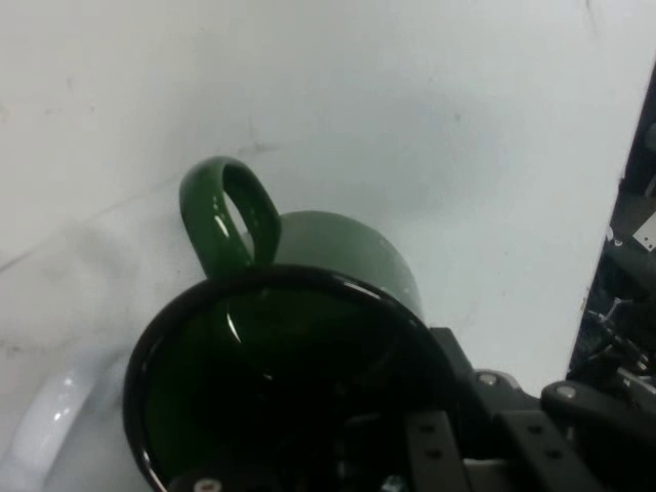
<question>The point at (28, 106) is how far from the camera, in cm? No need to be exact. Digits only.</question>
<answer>28</answer>
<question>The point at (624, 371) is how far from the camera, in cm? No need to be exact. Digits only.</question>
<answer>63</answer>
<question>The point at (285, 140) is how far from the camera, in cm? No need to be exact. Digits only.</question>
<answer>27</answer>
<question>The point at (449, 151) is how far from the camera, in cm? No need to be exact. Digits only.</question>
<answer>27</answer>
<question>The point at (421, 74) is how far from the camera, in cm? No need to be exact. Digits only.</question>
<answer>27</answer>
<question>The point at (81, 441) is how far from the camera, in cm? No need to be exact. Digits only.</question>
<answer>30</answer>
